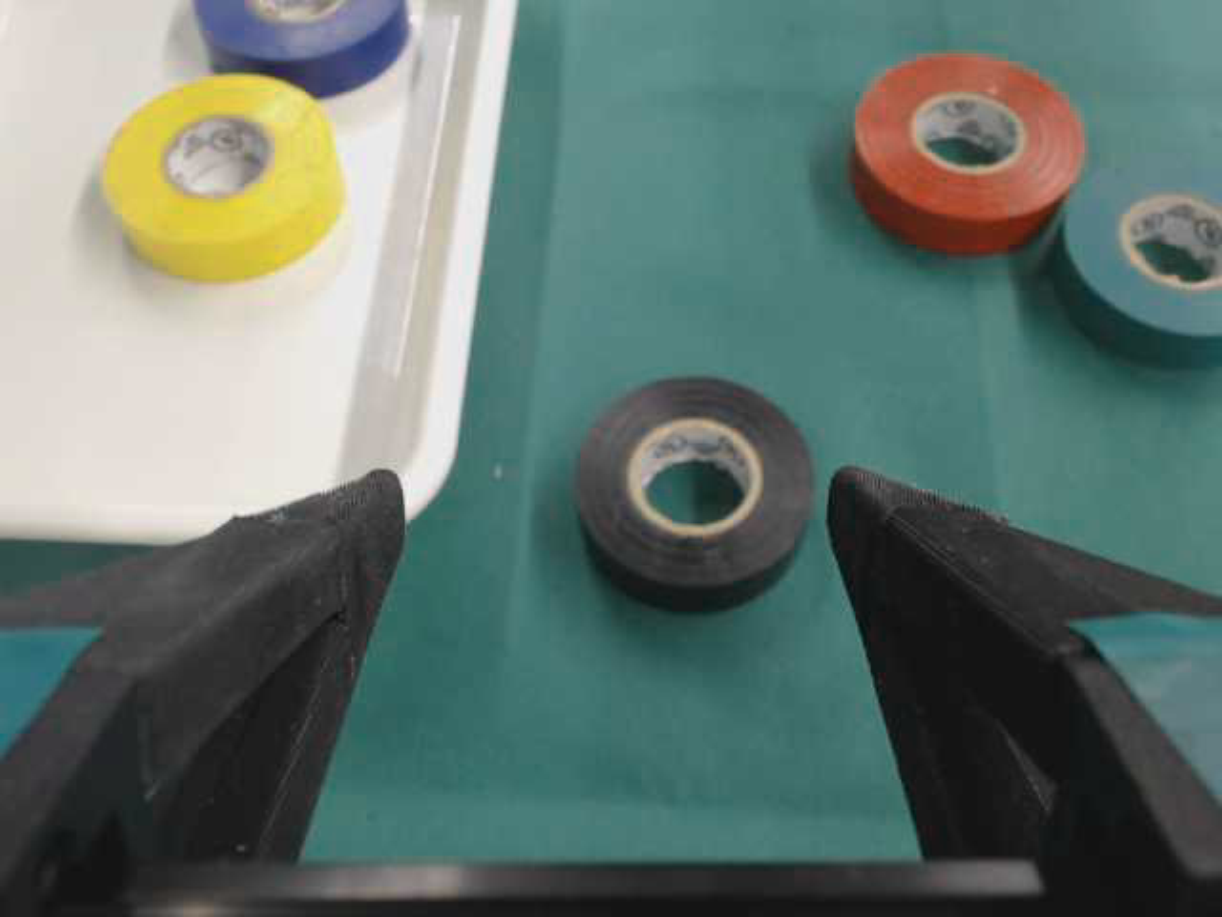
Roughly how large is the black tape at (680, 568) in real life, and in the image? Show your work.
Physical span ≈ 6.4 cm
Edge pixels: (577, 494), (812, 494)
Apparent span = 812 - 577 = 235 px
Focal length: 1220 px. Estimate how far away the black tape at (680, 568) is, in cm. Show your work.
Distance = focal length * physical span / apparent span = 1220 * 6.4 / 235 = 33.2 cm
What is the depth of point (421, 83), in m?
0.44
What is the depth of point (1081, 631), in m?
0.10
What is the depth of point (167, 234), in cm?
37.8
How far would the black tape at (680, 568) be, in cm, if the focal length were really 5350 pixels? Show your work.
Distance = focal length * physical span / apparent span = 5350 * 6.4 / 235 = 145.7 cm
